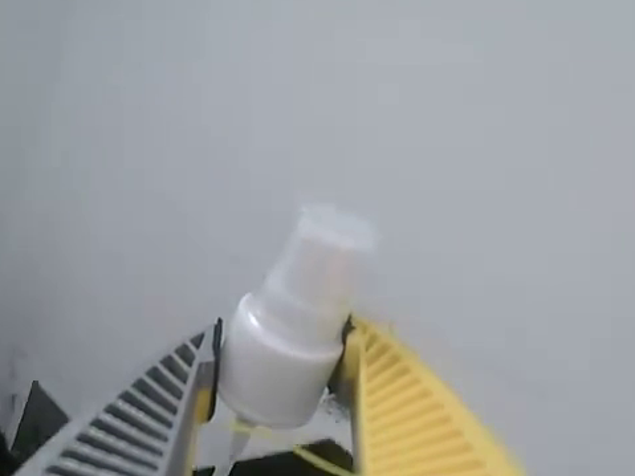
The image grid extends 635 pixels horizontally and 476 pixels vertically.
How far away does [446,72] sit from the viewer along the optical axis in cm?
46.8

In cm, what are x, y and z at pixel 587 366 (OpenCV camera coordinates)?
(18.9, 9.0, 43.1)

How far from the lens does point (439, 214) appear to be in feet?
1.579

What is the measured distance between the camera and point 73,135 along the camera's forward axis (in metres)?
0.744

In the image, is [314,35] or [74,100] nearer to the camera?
[314,35]

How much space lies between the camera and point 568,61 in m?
0.418

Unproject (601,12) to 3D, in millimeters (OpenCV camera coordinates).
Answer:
(189, -150, 406)

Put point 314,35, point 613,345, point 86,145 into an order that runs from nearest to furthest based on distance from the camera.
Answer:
point 613,345 < point 314,35 < point 86,145

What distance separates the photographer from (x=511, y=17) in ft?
1.429

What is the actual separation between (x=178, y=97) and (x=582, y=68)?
40.2 centimetres

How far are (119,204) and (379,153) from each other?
0.348 meters

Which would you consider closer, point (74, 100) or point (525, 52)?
point (525, 52)

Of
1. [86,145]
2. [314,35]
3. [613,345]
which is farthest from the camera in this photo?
[86,145]

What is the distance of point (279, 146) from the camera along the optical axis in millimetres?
571

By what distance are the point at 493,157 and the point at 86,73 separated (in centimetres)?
51.1

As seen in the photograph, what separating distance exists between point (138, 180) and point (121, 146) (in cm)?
4.9

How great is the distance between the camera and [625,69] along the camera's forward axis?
40.2 cm

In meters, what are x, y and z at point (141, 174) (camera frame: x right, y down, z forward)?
(-0.202, -0.073, 0.683)

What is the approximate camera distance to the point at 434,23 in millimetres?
472

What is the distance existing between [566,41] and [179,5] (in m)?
0.397

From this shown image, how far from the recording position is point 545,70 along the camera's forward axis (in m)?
0.425

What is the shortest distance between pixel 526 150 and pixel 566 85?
0.050m

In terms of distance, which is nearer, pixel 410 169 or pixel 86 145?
pixel 410 169
